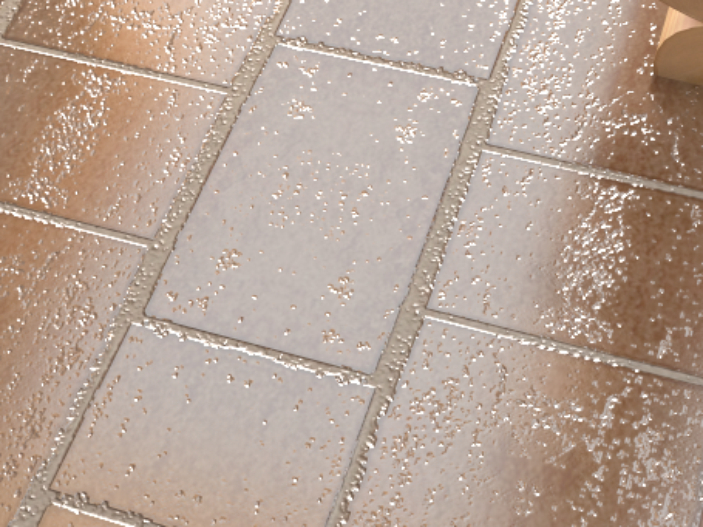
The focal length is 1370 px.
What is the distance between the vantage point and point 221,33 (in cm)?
221

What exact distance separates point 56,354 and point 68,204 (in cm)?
25

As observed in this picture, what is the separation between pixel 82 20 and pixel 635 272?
1.00 meters

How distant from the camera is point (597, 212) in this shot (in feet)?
6.44

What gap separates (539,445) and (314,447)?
0.96ft

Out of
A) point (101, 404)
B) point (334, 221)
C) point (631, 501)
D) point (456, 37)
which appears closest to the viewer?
point (631, 501)

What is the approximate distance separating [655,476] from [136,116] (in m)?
0.96

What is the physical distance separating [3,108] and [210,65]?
13.0 inches

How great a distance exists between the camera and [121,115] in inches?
83.9

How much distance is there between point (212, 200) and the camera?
2.03 meters

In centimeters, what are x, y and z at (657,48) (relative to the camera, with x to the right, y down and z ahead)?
(47, -33, 208)

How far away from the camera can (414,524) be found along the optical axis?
1.73 m

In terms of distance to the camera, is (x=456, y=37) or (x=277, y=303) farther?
(x=456, y=37)

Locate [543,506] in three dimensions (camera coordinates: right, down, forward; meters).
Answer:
(0.24, 0.30, 1.73)

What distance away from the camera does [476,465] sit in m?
1.76

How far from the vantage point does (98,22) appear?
7.37 feet

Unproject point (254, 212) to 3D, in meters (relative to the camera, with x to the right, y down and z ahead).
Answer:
(-0.14, -0.08, 2.01)

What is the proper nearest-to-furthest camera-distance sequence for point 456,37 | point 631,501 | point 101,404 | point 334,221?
1. point 631,501
2. point 101,404
3. point 334,221
4. point 456,37

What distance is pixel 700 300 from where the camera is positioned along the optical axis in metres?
1.87

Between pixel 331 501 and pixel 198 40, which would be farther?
pixel 198 40

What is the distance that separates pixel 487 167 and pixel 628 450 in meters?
0.49

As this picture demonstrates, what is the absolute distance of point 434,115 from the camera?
209 cm

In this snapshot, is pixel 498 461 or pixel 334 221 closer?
pixel 498 461
